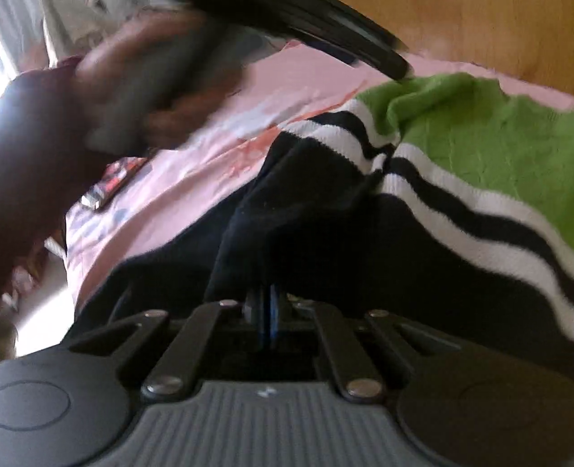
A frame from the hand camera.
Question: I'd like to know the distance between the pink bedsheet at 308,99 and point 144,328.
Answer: As the crow flies, the pink bedsheet at 308,99 to point 144,328 is 47.3cm.

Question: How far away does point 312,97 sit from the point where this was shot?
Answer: Along the camera's viewing axis, point 312,97 is 49.0cm out.

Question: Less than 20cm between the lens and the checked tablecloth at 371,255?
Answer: There isn't a checked tablecloth in this view.

